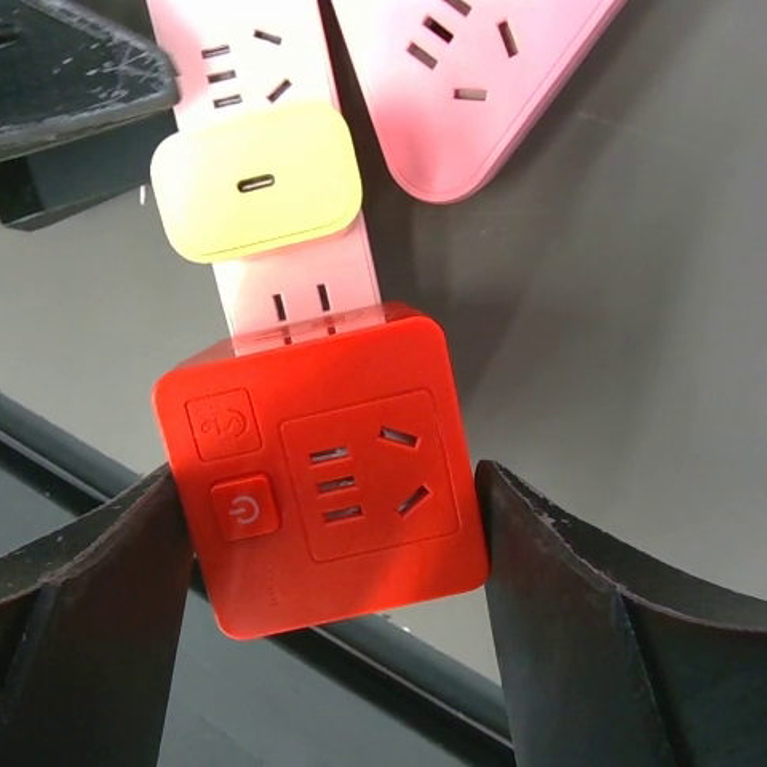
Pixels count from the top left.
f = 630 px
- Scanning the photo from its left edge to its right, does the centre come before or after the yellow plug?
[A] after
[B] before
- A
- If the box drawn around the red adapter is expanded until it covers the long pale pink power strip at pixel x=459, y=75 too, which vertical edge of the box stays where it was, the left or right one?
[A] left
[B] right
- A
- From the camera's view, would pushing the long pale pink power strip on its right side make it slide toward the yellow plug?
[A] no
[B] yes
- B
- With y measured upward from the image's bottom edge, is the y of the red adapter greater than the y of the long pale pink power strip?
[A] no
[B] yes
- A
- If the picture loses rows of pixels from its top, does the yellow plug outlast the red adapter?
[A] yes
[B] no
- B
